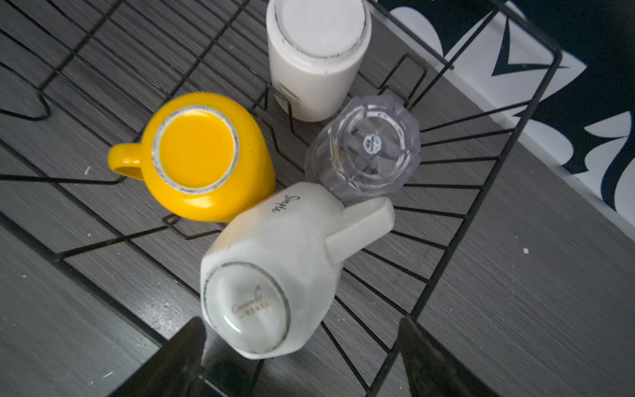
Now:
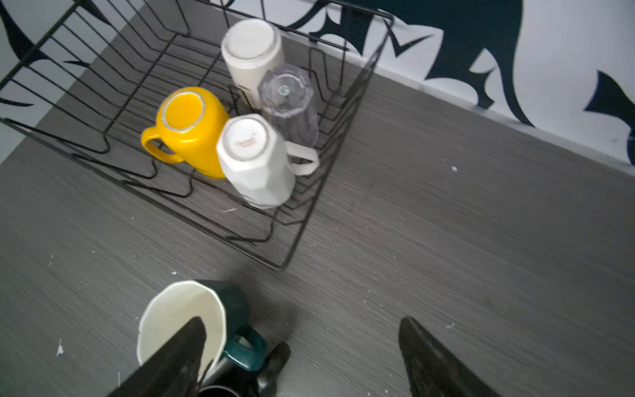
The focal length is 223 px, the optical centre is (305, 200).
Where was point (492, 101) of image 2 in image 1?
[585, 169]
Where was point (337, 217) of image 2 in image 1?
[376, 289]
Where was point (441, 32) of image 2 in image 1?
[582, 67]
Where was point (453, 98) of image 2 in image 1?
[538, 149]
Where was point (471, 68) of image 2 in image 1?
[589, 127]
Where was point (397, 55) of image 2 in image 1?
[495, 73]
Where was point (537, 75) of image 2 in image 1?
out of view
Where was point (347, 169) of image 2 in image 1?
[399, 226]
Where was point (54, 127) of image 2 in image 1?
out of view
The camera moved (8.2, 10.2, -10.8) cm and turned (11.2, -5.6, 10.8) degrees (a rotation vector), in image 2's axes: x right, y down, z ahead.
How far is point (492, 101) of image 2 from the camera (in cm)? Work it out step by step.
Same point in image 1: (585, 169)
Lens distortion: small, but non-square pixels can throw off triangulation
Depth by eye ≈ 38.7 cm
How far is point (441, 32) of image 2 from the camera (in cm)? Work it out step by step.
Same point in image 1: (582, 67)
Lens distortion: small, but non-square pixels can throw off triangulation
Depth by eye ≈ 34.7 cm
